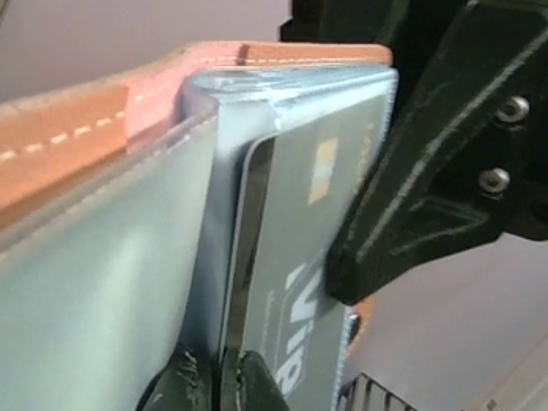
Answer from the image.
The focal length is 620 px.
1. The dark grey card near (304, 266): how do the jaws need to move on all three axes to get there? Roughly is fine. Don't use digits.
right sixteen millimetres; up seven millimetres; forward twenty-two millimetres
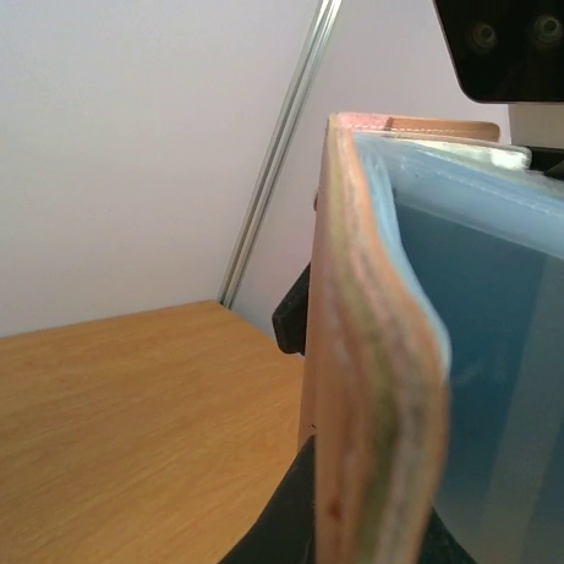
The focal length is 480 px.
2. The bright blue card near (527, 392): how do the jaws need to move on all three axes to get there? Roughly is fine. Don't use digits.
right thirty-four millimetres; up fourteen millimetres; forward four millimetres
